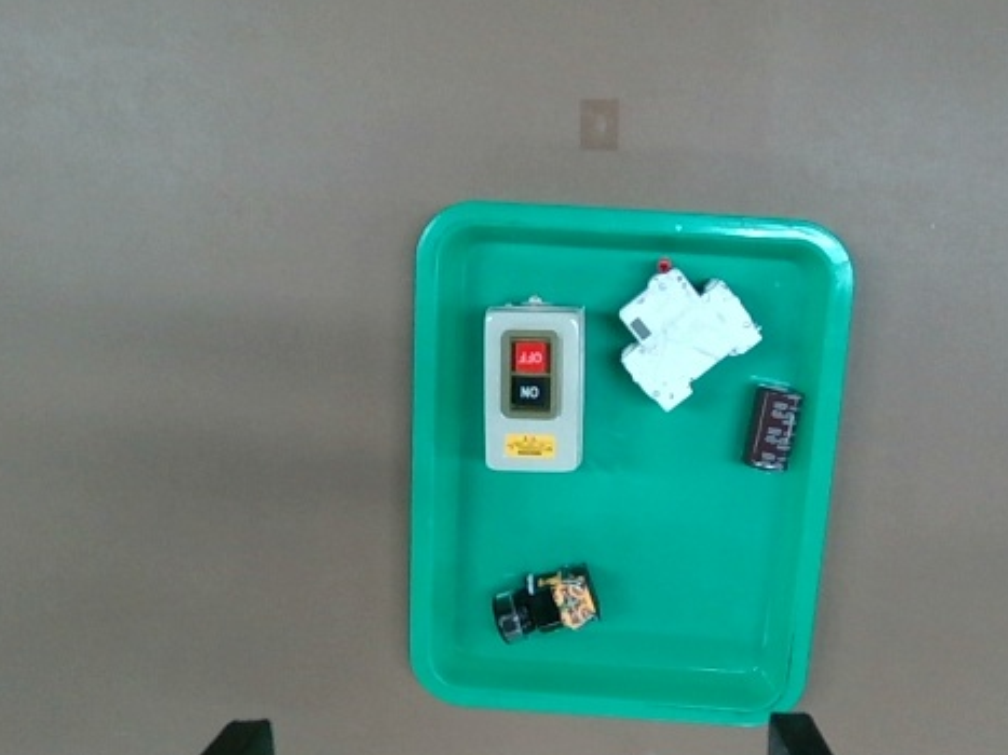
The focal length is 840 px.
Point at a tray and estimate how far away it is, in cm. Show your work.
Position in the image: (698, 542)
Edges: (605, 711), (638, 212)
Apparent span = sqrt((638 - 605)^2 + (711 - 212)^2) = 500 px
Real span ≈ 32.2 cm
Distance = focal length * real span / apparent span = 840 * 32.2 / 500 = 54.1 cm
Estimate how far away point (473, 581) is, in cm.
56.5
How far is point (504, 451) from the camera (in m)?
0.493
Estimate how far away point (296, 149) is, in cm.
51.3
